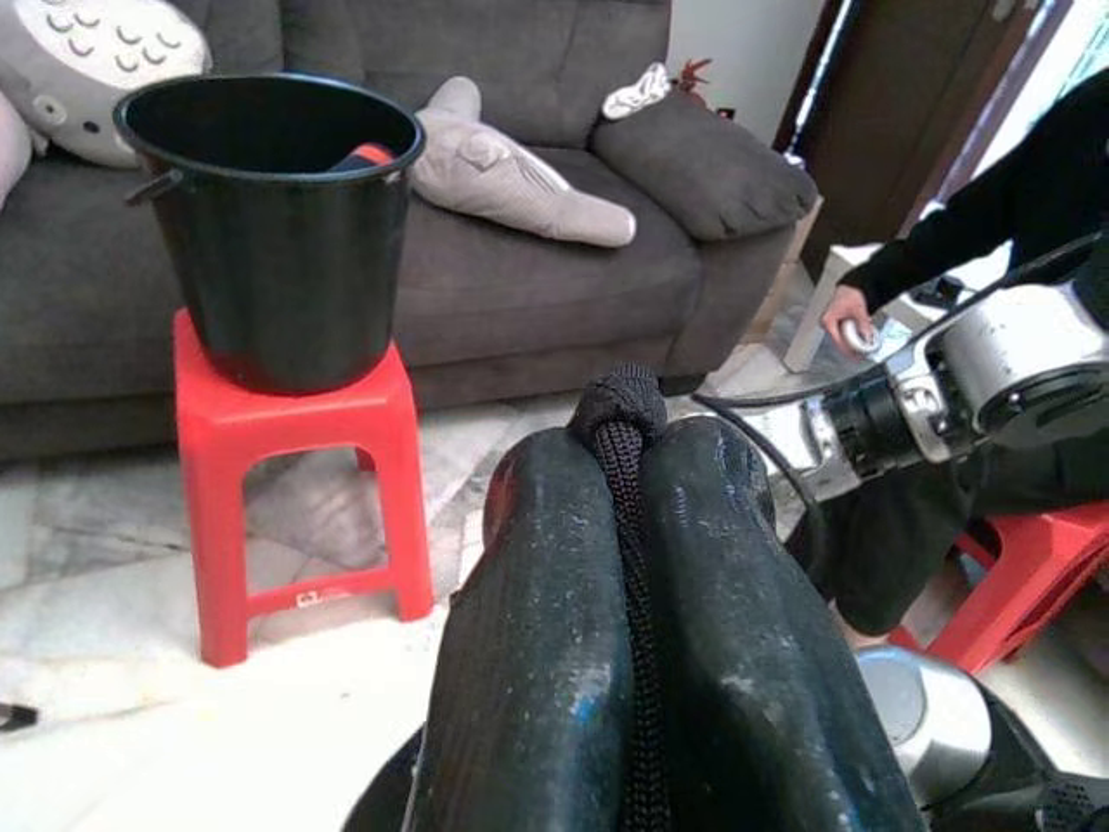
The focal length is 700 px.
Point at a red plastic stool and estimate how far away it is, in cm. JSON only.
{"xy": [233, 425], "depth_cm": 76.8}
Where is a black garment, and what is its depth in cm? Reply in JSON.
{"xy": [884, 546], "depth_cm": 81.2}
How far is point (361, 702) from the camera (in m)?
0.943
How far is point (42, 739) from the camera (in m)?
0.831
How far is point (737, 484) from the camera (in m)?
0.077
